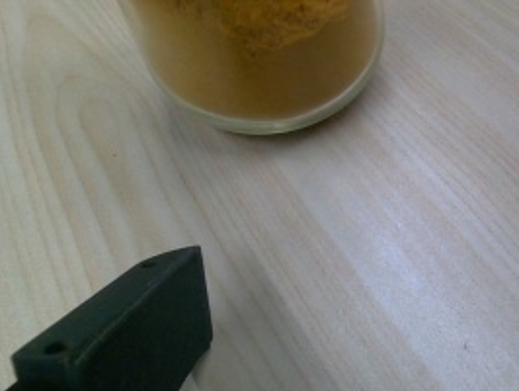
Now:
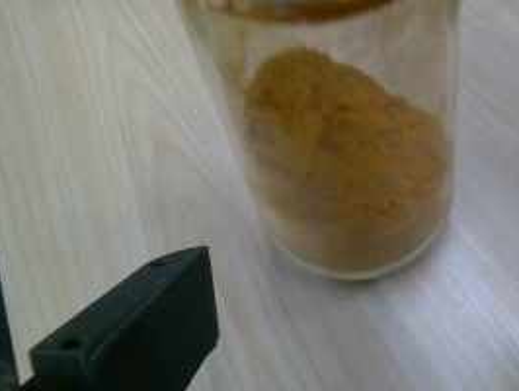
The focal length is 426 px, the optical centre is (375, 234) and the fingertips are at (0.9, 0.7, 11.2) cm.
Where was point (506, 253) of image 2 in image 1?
[452, 111]
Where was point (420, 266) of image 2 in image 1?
[349, 125]
